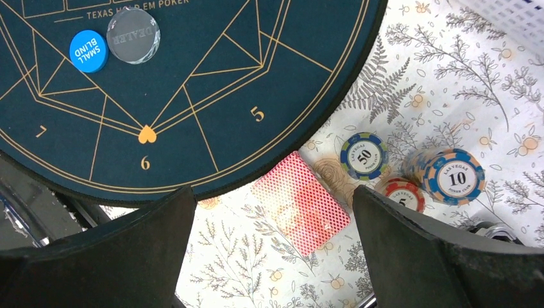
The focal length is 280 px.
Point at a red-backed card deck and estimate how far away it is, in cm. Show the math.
Pixel: (310, 217)
Endpoints: (272, 170), (327, 239)
Size in the image = sqrt((327 - 272)^2 + (239 - 170)^2) = 88 px
Physical size ≈ 9.2 cm
Distance from the camera = focal length * physical size / size in the image = 280 * 9.2 / 88 = 29.3 cm
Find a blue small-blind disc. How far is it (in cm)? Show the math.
Pixel: (89, 51)
Endpoints: (89, 30), (89, 72)
Size in the image = 72 - 30 = 42 px
Physical size ≈ 5.1 cm
Distance from the camera = focal length * physical size / size in the image = 280 * 5.1 / 42 = 34.0 cm
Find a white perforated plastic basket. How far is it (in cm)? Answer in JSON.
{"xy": [516, 15], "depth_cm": 25.6}
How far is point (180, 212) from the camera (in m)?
0.127
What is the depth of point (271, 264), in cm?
31.9
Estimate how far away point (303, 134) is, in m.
0.304
